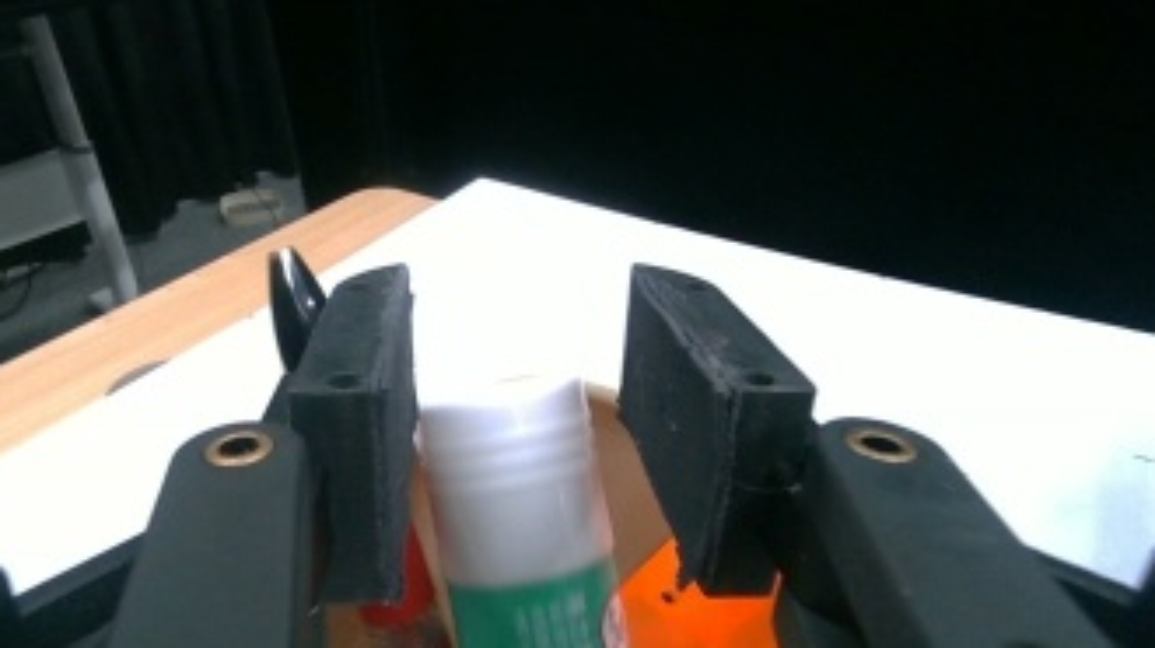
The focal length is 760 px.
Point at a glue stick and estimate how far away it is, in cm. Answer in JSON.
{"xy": [523, 530], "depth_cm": 9.4}
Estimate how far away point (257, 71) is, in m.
2.083
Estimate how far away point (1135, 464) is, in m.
0.275
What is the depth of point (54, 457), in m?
0.291
